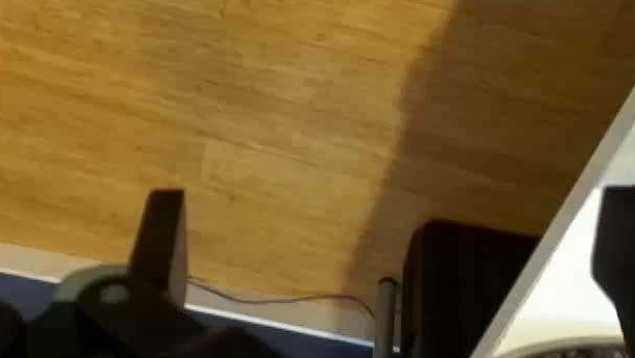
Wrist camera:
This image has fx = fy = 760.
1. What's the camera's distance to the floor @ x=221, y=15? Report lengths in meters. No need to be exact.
Along the camera's viewing axis, the floor @ x=221, y=15 is 1.5 m out.
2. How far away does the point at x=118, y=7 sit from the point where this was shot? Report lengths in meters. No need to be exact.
From the lens, the point at x=118, y=7 is about 1.5 m away.
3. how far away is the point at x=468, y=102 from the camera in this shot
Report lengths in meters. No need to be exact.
The depth of the point at x=468, y=102 is 1.5 m.
